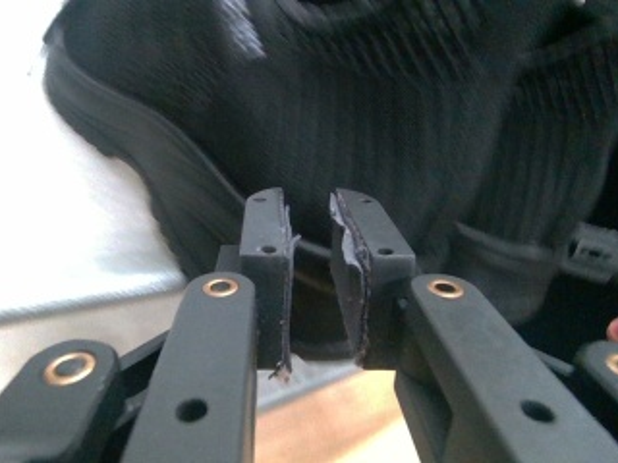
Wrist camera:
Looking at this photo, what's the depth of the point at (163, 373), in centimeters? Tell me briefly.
5.6 cm or so.

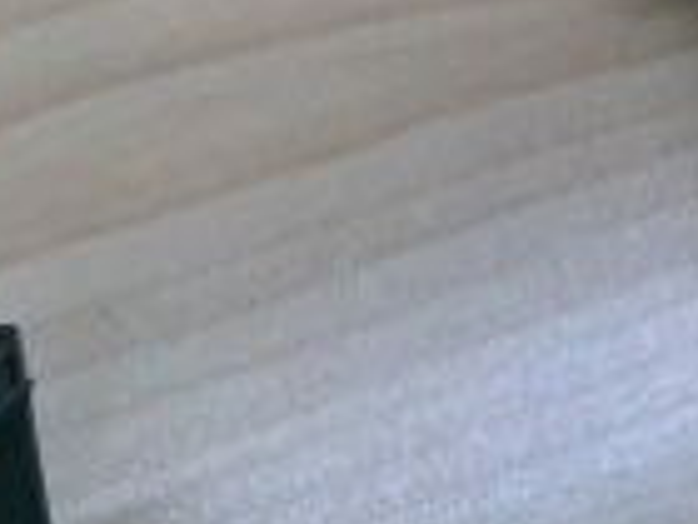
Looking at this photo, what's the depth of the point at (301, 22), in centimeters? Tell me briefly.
14.6 cm or so.

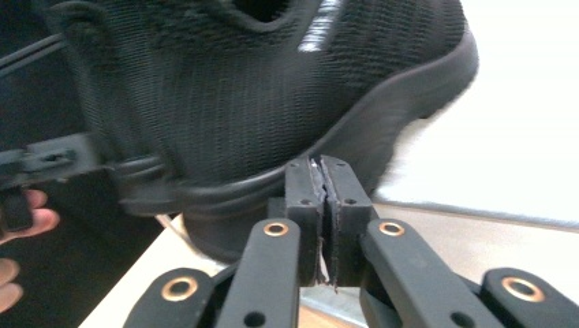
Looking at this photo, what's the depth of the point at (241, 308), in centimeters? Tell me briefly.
5.0 cm or so.

